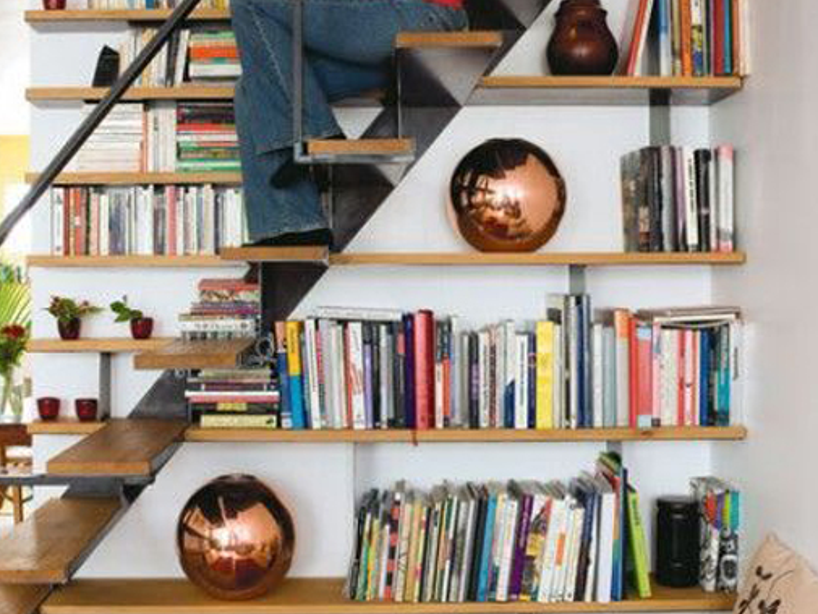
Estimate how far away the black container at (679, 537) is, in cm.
332.8
